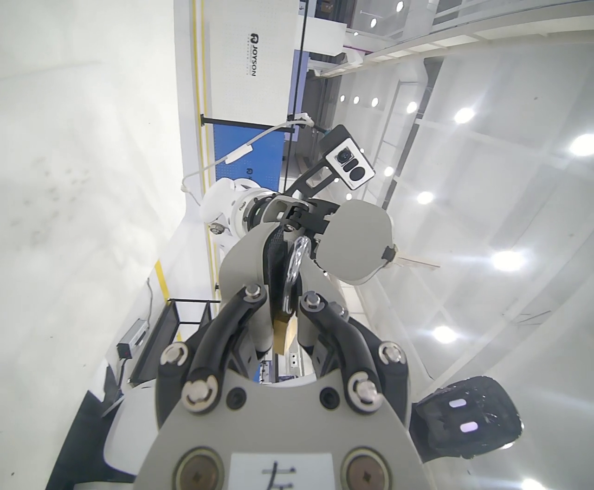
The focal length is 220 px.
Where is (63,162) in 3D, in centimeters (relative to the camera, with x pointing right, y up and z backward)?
(-23.9, 8.7, -21.7)

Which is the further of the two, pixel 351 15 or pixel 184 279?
pixel 351 15

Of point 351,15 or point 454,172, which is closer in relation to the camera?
point 454,172

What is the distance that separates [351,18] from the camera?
8.777 m

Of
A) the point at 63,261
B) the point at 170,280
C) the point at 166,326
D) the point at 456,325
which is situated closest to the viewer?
the point at 63,261

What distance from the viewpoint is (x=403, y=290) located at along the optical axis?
8.306 m

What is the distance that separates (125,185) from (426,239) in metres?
8.849

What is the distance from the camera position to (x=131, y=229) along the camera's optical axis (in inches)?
14.65

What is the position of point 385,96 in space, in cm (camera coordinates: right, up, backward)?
(408.3, 625.6, -906.8)

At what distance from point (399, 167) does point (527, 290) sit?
230.50 inches

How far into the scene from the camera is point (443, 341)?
268.22 inches

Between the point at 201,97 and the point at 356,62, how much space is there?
981.6 centimetres

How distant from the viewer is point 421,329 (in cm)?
755.6

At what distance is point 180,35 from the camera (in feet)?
6.479

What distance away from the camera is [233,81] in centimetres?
261.7

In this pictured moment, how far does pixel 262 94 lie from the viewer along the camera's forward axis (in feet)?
8.840

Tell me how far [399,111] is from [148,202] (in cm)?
1084.9

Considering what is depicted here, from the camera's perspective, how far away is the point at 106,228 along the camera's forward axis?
0.306 meters

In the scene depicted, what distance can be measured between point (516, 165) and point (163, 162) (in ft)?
25.178

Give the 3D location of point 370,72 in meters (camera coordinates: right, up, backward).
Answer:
(3.698, 7.849, -9.683)

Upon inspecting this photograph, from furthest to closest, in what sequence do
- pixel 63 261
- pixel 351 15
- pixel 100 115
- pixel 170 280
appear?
pixel 351 15, pixel 170 280, pixel 100 115, pixel 63 261

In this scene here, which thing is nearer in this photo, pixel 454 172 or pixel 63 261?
pixel 63 261

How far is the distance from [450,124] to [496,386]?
29.168 ft
